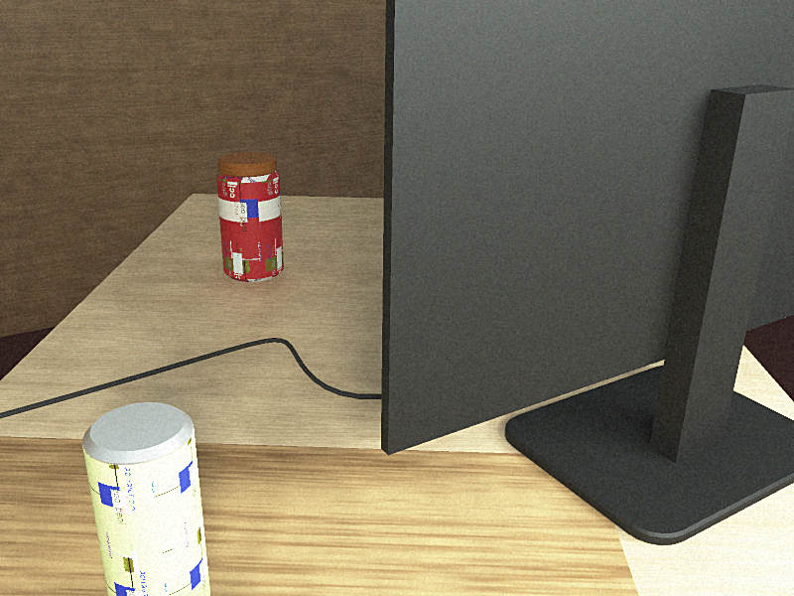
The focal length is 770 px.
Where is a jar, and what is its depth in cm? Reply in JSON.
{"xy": [250, 216], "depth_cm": 88.2}
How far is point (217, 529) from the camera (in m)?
0.51
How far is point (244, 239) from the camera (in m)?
0.89
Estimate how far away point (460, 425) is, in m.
0.47
